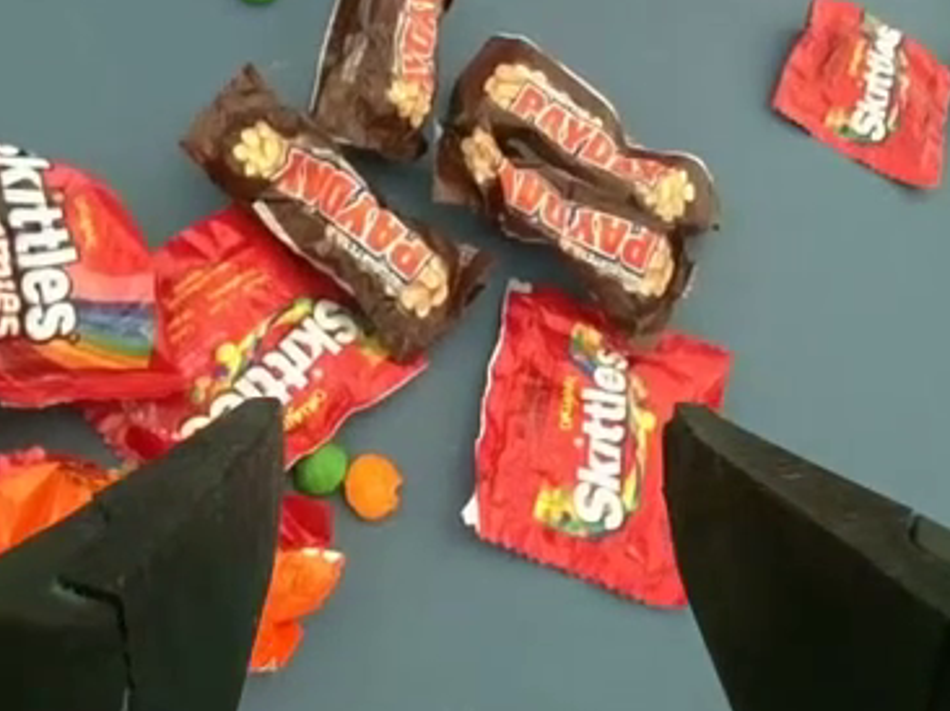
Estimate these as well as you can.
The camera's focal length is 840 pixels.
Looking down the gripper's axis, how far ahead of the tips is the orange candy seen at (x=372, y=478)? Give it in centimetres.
Something like 9.2 centimetres.
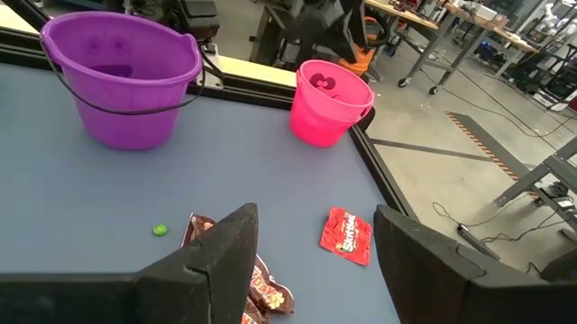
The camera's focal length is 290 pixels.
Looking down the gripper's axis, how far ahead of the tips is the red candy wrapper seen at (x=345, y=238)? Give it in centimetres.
Something like 25.8 centimetres.
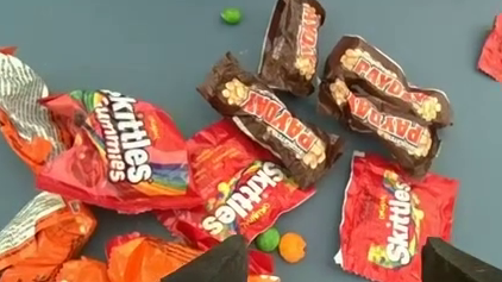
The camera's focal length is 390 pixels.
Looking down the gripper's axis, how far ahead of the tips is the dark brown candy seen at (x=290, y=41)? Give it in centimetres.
Something like 18.2 centimetres.
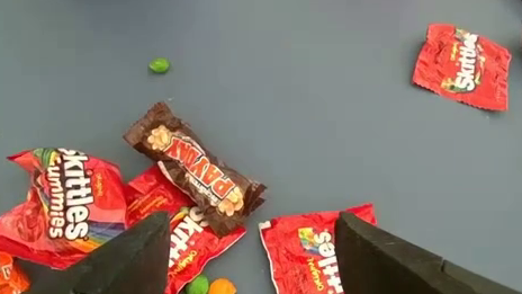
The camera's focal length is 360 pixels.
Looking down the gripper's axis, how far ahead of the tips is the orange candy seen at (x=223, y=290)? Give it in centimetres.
Something like 6.8 centimetres.
